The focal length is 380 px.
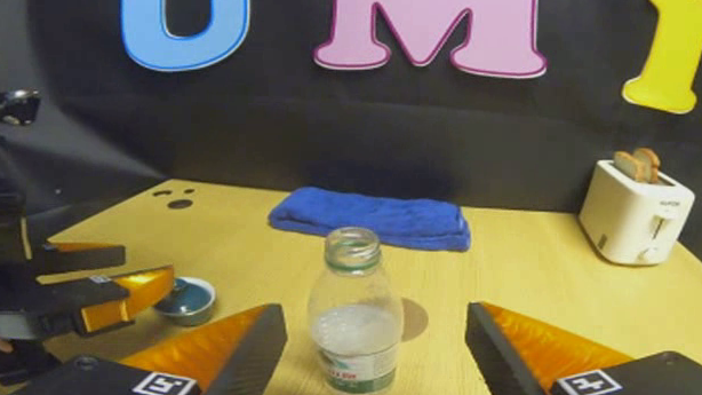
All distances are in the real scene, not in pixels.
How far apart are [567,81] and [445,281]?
0.409 metres

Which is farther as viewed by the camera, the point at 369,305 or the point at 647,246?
the point at 647,246

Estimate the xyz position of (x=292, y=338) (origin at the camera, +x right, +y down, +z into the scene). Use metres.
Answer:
(-0.064, 0.169, 0.357)

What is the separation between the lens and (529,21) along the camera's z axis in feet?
1.470

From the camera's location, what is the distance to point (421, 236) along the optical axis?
0.552 m

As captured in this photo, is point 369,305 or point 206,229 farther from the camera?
point 206,229

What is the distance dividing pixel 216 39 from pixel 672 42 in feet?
2.623

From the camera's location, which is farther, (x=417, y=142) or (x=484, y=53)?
(x=417, y=142)

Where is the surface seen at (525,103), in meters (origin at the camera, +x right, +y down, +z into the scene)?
(0.285, -0.173, 0.529)

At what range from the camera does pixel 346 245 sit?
203 millimetres

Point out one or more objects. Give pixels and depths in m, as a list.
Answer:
- coaster [414,318]: 0.391 m
- teacup [186,299]: 0.358 m
- bottle [356,313]: 0.208 m

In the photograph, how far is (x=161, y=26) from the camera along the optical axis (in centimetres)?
51.9

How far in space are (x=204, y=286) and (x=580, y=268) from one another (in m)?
0.516

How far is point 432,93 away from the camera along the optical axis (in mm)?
551

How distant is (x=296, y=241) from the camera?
1.829 ft

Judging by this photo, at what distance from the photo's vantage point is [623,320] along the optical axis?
1.117 feet

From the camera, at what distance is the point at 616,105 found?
1.599ft

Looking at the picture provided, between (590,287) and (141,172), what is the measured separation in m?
0.901
